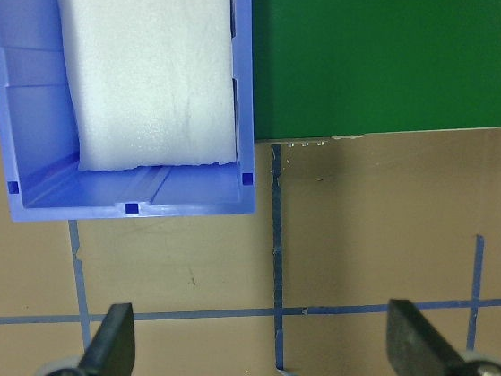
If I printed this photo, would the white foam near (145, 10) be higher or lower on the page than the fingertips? higher
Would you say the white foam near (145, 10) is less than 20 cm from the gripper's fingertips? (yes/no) no
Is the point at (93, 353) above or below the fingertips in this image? below
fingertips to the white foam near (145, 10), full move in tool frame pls 9.2 cm left, 17.7 cm up, 26.7 cm forward
